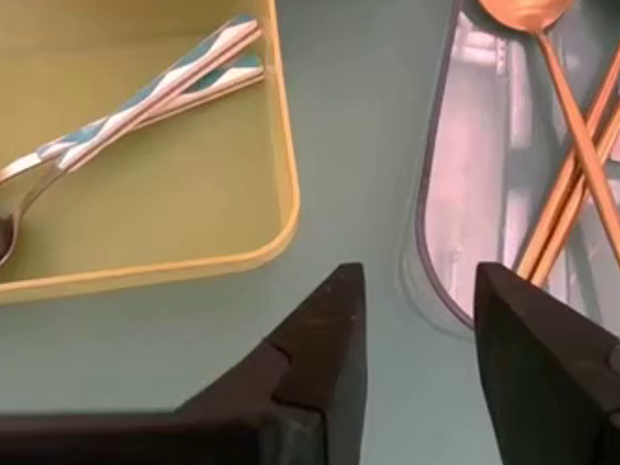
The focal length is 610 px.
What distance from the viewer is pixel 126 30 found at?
266 mm

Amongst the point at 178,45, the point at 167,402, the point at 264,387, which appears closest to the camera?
the point at 264,387

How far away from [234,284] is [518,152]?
13.4 centimetres

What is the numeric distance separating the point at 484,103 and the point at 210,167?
0.12 m

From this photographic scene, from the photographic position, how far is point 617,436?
5.7 centimetres

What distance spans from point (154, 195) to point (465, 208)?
0.13 meters

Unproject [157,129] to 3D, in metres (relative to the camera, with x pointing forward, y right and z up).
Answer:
(0.263, -0.064, 0.044)

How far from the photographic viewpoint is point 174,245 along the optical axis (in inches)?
9.89

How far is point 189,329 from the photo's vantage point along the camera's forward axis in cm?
24.6

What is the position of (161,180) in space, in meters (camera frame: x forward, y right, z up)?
(0.257, -0.061, 0.022)

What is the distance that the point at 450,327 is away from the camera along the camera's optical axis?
24.4 centimetres

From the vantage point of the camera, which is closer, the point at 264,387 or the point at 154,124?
the point at 264,387

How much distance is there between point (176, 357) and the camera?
24.4 centimetres

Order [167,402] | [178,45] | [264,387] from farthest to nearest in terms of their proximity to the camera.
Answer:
1. [178,45]
2. [167,402]
3. [264,387]

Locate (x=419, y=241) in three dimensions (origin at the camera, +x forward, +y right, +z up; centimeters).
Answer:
(25.1, 4.6, -0.4)

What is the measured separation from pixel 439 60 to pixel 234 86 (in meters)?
0.09

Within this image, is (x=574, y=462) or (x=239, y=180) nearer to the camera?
(x=574, y=462)

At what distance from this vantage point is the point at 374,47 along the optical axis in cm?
27.1

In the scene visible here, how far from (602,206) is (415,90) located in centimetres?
9.4

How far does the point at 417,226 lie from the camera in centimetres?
25.3

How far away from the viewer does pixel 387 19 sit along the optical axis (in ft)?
0.90

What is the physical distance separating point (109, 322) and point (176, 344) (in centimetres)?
2.8

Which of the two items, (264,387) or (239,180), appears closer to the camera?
(264,387)
